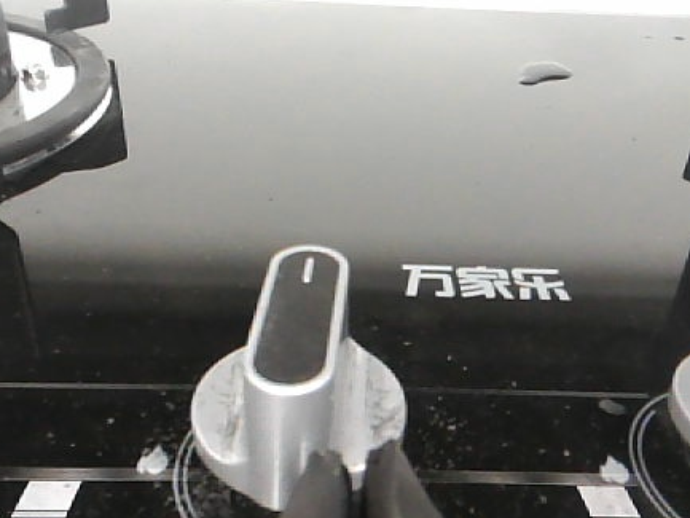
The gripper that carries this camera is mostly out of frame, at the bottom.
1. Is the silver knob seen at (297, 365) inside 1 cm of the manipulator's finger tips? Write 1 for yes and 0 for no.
0
